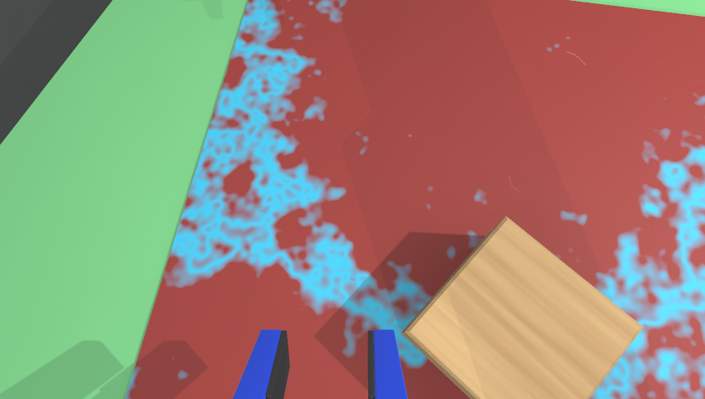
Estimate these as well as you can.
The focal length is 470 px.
Between pixel column 444, row 197 and the block at column 520, row 323, the greater distance from the camera belongs to pixel column 444, row 197.
Comparing how far pixel column 107, row 105 and pixel column 313, row 315 are from the camera, the farther is pixel column 107, row 105.
Pixel column 668, row 9 sits 0.22 meters from the camera.
